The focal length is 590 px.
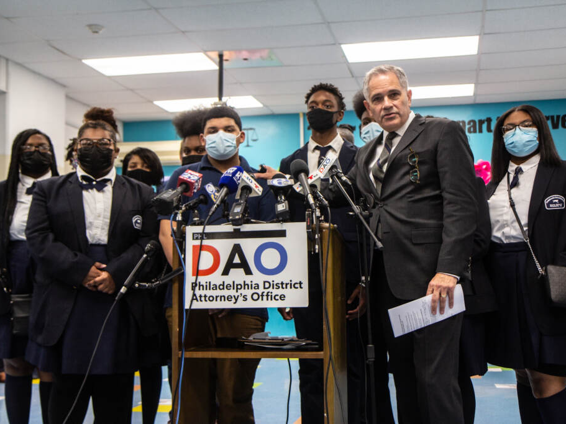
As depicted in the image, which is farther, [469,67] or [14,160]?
[469,67]

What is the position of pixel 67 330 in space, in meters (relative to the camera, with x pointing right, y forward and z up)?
(-0.94, 2.57, -0.52)

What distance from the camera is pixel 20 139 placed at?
3.21 m

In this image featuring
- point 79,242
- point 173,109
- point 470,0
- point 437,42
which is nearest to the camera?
point 79,242

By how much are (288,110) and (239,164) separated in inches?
266

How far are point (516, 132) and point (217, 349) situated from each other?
1.67m

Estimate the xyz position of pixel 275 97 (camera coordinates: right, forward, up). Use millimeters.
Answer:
(-110, 8719, 1695)

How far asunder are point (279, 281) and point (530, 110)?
5.07 feet

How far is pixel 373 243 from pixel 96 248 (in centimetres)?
128

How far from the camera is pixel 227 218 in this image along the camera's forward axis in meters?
2.15

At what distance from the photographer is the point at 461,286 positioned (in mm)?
2317

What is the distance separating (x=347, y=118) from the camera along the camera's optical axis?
962cm

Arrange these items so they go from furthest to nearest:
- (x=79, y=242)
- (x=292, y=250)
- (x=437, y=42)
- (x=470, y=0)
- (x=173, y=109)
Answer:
(x=173, y=109)
(x=437, y=42)
(x=470, y=0)
(x=79, y=242)
(x=292, y=250)

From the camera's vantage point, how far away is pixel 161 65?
712 centimetres

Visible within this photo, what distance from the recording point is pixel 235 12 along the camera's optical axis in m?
5.53

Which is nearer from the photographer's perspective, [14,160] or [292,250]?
[292,250]

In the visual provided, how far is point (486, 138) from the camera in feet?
29.9

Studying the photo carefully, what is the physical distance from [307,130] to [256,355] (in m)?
7.91

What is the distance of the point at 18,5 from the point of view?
5379 mm

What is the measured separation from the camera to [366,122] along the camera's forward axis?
3.68 m

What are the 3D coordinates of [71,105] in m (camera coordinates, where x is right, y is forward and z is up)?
(-3.14, 8.73, 1.58)

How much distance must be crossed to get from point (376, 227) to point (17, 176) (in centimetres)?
203

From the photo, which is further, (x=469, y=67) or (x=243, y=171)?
(x=469, y=67)
